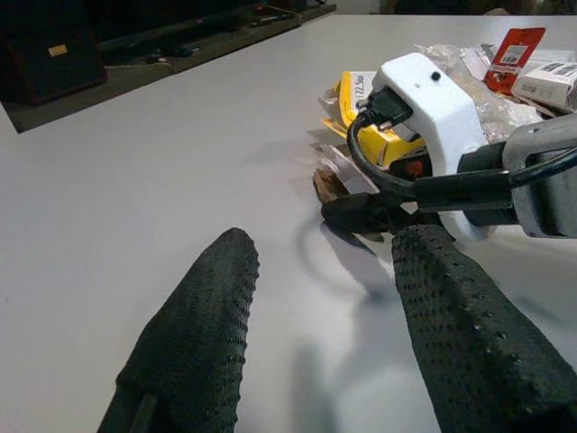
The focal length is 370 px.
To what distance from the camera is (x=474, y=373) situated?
6.1 cm

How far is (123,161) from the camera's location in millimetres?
409

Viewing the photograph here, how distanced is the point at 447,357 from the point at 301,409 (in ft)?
0.417

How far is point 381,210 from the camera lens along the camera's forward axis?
241 millimetres

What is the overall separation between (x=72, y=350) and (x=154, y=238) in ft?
0.329

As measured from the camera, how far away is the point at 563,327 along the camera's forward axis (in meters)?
0.198

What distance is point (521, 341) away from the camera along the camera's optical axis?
0.061 m

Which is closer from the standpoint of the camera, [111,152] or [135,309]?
[135,309]

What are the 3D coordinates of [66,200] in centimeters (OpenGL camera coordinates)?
(-21.5, 1.3, -35.0)

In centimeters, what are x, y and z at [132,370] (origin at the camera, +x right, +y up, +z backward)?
(-2.8, -2.7, -6.3)

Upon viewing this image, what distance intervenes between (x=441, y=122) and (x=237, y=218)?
0.563ft

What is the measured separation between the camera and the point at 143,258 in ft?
0.889

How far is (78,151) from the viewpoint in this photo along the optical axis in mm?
446

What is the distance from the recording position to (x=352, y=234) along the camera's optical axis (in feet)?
0.903

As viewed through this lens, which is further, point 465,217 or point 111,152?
point 111,152

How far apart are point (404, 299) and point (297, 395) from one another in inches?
4.46

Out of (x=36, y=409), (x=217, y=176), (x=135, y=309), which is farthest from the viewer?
(x=217, y=176)
